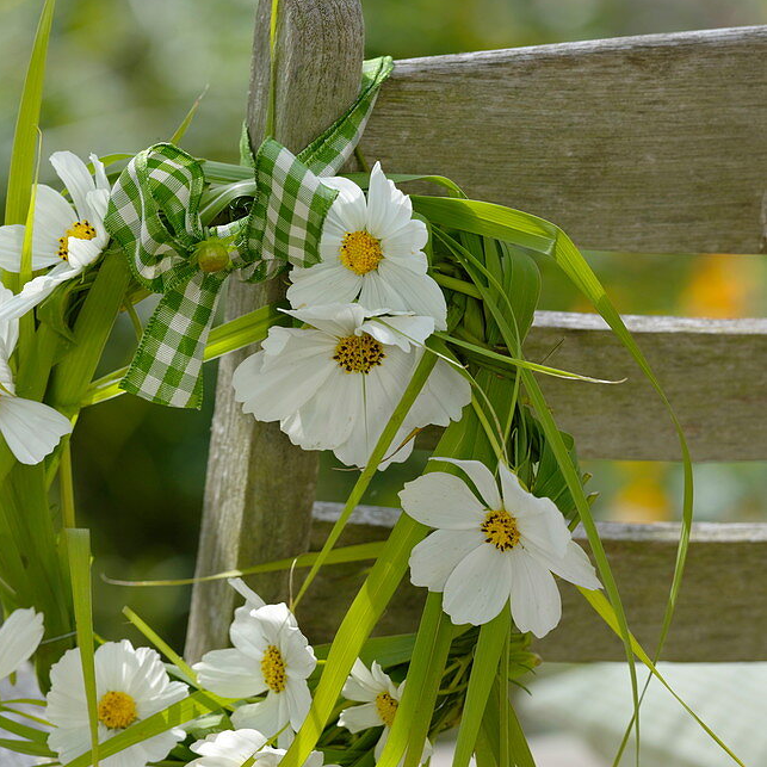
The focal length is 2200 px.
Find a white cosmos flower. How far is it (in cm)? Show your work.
Location: (346, 379)
Opposite edges: (233, 377), (469, 388)
Size in the image = sqrt((469 - 233)^2 + (388 - 377)^2) = 236 px
Physical size: about 7.7 cm
Depth = focal length * physical size / size in the image = 2200 * 7.7 / 236 = 71.8 cm
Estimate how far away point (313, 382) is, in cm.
71.6
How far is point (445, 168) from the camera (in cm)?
79.3
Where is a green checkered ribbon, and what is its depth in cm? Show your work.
Location: (227, 247)
Opposite edges: (124, 387), (382, 59)
Size in the image = sqrt((382 - 124)^2 + (387 - 59)^2) = 417 px
Physical size: about 14.0 cm
Depth = focal length * physical size / size in the image = 2200 * 14.0 / 417 = 73.9 cm
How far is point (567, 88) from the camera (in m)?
0.788
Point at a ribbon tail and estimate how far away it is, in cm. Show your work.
Location: (175, 344)
Opposite edges: (154, 402), (203, 272)
Size in the image = sqrt((203 - 154)^2 + (402 - 272)^2) = 139 px
Physical size: about 4.7 cm
Depth = focal length * physical size / size in the image = 2200 * 4.7 / 139 = 74.4 cm
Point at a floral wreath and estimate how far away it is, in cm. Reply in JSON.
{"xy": [328, 387], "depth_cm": 71.8}
